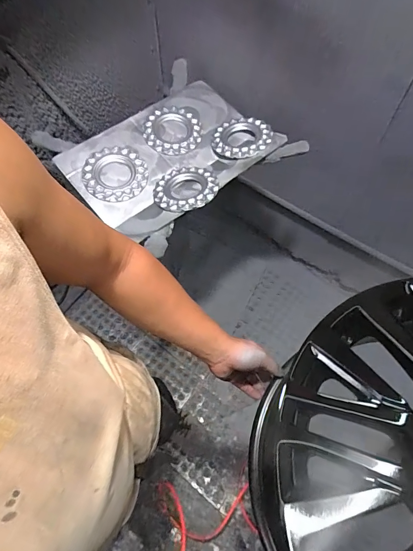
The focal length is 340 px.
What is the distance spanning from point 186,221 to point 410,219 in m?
0.910

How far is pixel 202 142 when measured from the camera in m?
0.983

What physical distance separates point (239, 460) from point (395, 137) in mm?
1171

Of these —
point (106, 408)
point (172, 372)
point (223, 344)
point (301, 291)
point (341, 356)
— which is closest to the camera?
point (106, 408)

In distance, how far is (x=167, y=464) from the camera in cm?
121.9

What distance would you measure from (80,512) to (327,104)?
3.972 ft

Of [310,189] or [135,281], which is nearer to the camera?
[135,281]

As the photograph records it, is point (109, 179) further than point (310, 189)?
No

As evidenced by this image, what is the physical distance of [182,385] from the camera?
4.481ft

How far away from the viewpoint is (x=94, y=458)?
1.011ft

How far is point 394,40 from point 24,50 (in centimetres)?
91.8

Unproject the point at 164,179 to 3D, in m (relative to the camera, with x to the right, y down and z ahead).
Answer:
(-0.111, -0.255, 0.913)

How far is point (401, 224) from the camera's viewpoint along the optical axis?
119.6 cm

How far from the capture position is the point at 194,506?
116.7 cm

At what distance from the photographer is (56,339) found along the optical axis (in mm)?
270

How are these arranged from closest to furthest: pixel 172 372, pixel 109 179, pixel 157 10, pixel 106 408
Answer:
pixel 106 408, pixel 109 179, pixel 157 10, pixel 172 372

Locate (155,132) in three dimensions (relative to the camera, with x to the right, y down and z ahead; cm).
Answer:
(-14.8, -41.2, 99.0)

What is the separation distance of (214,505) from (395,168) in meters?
1.260

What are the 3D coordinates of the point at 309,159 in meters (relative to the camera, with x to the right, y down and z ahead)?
(0.376, -0.422, 1.253)

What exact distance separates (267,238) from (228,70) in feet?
2.392

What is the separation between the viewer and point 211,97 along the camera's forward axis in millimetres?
1064

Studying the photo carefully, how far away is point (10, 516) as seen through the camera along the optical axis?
0.238 metres

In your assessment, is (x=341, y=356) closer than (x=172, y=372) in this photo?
Yes
